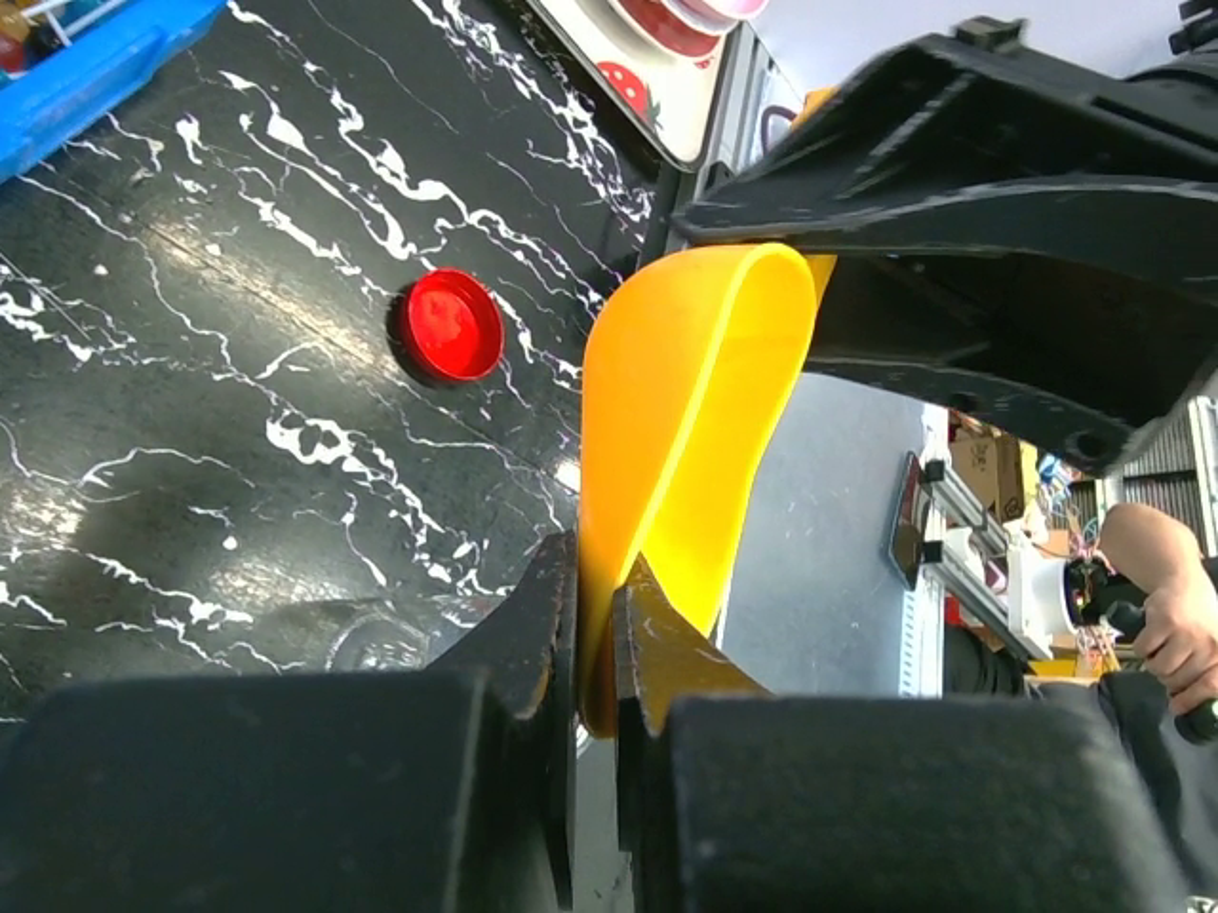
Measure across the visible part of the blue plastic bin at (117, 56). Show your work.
Physical span: about 3.0 cm
Edges: (77, 38), (120, 101)
Span in the image = sqrt((120 - 77)^2 + (101 - 38)^2) = 76 px
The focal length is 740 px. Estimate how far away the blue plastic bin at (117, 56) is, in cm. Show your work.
Distance from the camera = focal length * physical span / span in the image = 740 * 3.0 / 76 = 29.2 cm
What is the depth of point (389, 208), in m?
0.416
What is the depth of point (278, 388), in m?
0.355
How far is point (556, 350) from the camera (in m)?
0.499
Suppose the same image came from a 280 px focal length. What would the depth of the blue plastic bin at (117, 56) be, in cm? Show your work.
Distance from the camera = focal length * physical span / span in the image = 280 * 3.0 / 76 = 11.1 cm
